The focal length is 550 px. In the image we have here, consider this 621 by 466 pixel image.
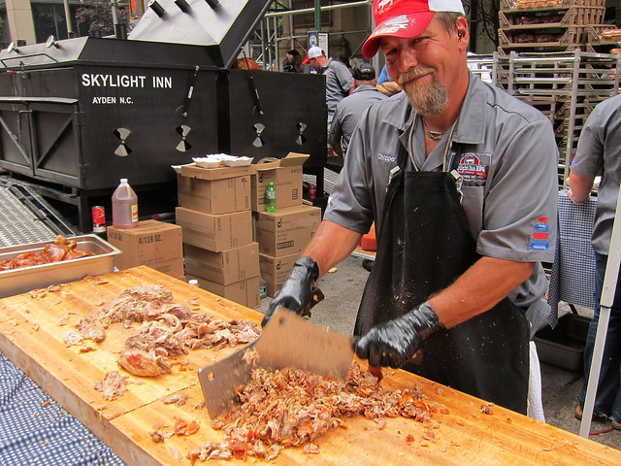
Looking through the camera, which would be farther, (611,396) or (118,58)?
(118,58)

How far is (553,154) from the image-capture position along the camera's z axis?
2008mm

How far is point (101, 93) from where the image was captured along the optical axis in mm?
4812

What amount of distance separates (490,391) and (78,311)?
1949 millimetres

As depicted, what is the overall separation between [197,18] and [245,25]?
2.04 ft

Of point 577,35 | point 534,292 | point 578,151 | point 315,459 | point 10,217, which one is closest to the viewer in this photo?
point 315,459

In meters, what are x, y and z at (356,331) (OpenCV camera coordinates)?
(0.22, 0.47, 2.63)

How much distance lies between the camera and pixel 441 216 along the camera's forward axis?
2143mm

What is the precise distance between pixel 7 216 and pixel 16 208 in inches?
12.0

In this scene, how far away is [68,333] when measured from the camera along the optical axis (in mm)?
2463

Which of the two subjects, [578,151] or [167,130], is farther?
[167,130]

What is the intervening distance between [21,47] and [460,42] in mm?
5298

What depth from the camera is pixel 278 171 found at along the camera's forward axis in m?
6.11

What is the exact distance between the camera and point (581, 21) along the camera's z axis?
897cm

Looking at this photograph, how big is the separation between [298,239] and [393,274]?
3919 millimetres

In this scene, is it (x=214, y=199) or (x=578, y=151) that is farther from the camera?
(x=214, y=199)

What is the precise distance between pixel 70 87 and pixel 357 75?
4.21 metres

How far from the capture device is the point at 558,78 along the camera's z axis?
8.45 metres

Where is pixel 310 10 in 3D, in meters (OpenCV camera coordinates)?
(-0.01, -4.66, 11.62)

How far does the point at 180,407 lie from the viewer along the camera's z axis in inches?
76.9

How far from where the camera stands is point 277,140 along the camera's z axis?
641 centimetres

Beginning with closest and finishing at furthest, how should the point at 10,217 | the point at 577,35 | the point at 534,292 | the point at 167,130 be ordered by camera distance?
the point at 534,292
the point at 10,217
the point at 167,130
the point at 577,35

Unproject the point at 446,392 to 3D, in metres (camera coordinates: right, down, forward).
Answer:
(0.50, 0.58, 2.03)
